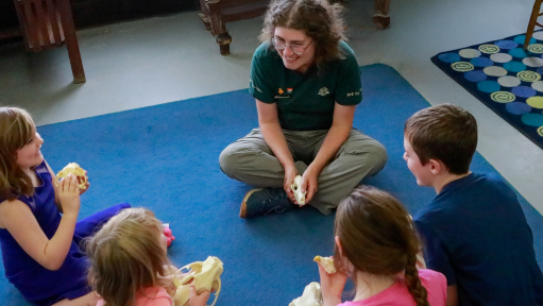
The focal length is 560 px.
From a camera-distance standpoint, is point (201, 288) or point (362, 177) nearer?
point (201, 288)

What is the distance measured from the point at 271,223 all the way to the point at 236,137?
0.62m

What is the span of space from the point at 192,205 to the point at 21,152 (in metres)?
0.84

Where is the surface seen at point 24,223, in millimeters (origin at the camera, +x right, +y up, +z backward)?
(-702, -201, -1587)

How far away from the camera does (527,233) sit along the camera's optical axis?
1.37m

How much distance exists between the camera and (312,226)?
2.15 metres

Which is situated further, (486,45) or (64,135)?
(486,45)

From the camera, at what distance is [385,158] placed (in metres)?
2.24

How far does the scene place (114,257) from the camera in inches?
50.8

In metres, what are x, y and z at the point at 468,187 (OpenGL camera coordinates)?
(0.47, -0.08, -1.36)

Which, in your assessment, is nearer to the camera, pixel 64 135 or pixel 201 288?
pixel 201 288

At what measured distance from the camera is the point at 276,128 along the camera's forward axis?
2.28 m

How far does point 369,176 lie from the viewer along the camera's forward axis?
234 cm

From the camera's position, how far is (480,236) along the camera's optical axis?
1.32m

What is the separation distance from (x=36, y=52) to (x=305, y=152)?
2074mm

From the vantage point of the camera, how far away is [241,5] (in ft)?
11.5

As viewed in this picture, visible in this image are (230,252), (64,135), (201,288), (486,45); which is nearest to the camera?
(201,288)

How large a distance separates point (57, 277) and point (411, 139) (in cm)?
117

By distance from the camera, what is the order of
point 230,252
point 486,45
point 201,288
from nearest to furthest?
1. point 201,288
2. point 230,252
3. point 486,45

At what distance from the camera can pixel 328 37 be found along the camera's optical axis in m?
2.02

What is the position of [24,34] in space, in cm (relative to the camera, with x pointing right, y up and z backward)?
(-133, 64, -304)

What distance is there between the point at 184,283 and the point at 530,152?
1650mm

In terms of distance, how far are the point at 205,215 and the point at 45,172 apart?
68cm
